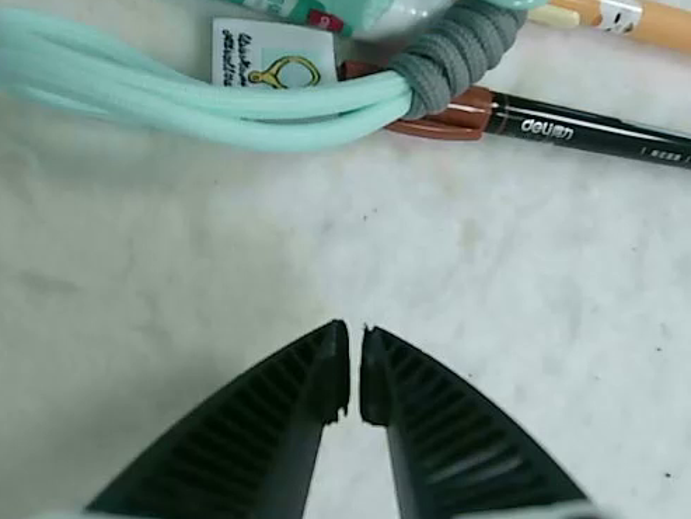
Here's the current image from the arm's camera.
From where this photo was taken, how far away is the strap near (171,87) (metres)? 0.119
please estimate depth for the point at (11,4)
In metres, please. 0.135
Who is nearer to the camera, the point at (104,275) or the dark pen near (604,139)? point at (104,275)
